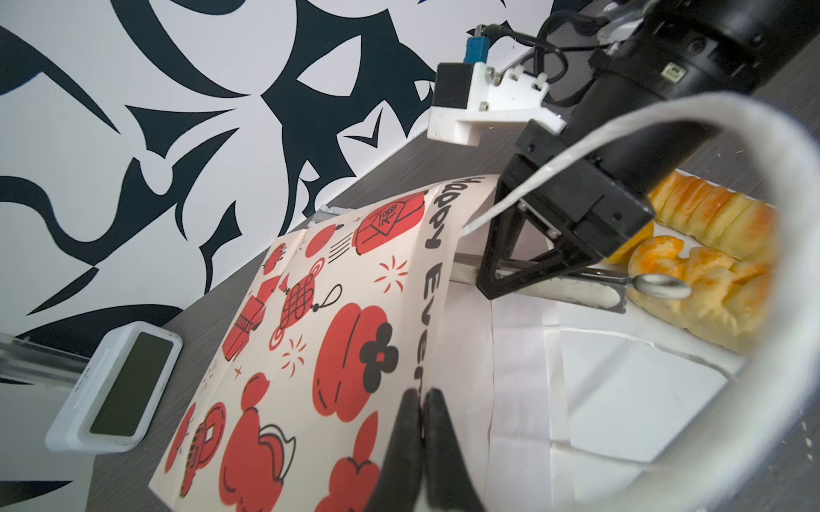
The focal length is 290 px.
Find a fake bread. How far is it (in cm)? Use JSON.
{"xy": [721, 313], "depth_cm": 20.3}
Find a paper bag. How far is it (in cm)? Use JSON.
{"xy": [280, 438], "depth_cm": 14.7}
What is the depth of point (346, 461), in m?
0.115
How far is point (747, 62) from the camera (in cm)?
10.7
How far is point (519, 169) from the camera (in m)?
0.145
